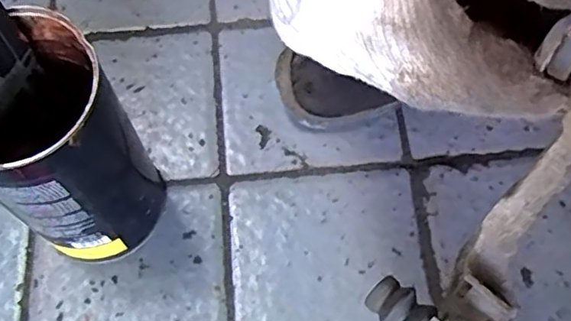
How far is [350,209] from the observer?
1.542 feet

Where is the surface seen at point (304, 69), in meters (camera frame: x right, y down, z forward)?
(0.015, -0.074, 0.476)

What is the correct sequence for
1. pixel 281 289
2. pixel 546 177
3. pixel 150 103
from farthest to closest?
1. pixel 150 103
2. pixel 281 289
3. pixel 546 177

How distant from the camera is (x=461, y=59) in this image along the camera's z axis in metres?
0.171

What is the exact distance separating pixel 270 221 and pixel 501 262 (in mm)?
210

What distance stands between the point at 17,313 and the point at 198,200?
15.8 centimetres

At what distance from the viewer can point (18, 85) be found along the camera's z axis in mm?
340

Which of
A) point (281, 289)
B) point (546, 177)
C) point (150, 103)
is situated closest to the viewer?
point (546, 177)

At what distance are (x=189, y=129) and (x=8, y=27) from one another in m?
0.196

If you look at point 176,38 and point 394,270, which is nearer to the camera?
point 394,270

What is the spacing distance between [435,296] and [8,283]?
1.055ft

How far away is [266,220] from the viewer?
465 millimetres

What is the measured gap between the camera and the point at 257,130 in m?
0.501

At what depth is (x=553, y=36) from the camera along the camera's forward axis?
17.5 centimetres

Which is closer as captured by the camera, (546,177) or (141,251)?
(546,177)

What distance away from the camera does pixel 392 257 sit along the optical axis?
0.453 metres

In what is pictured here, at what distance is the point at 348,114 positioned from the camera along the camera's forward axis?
0.482 meters

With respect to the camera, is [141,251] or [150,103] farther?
[150,103]

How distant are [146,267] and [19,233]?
0.104 metres

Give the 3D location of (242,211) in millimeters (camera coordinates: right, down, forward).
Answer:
(-34, 40, 467)

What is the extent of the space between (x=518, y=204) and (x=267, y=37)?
0.317 metres

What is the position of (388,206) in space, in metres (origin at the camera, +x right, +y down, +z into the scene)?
(0.082, 0.037, 0.471)

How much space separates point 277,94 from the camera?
0.509 metres
